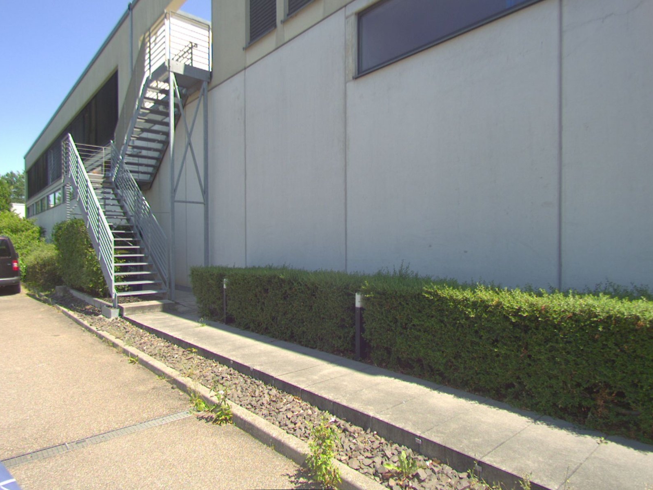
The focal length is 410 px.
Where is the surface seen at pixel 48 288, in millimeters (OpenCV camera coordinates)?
(-8553, 1301, 11924)

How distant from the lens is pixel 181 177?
34.5 feet

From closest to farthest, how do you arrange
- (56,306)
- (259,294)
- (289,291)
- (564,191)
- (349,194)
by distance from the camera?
1. (564,191)
2. (289,291)
3. (259,294)
4. (349,194)
5. (56,306)

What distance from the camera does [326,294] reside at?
15.5 ft

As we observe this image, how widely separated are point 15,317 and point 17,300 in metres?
3.56

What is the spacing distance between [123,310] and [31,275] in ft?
29.4

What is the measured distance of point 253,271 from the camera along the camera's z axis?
6999mm

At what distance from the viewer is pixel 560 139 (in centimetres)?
416

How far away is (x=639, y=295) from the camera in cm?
356

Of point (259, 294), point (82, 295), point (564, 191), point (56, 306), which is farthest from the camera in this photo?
point (82, 295)

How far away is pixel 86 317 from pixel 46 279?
567 cm

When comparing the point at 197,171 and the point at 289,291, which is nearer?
the point at 289,291

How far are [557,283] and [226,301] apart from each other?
4528 millimetres

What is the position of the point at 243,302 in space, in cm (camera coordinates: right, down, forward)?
(-129, 86, 620)

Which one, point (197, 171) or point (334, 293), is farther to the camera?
point (197, 171)

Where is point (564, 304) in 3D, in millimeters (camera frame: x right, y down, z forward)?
(1723, 422, 3101)

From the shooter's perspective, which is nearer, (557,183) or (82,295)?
(557,183)

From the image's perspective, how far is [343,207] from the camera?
247 inches

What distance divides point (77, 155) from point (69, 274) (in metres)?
3.00

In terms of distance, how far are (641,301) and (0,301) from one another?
14.5 m

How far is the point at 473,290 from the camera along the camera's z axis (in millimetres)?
3843

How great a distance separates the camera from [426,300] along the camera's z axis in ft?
12.6

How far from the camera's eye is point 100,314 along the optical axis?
319 inches
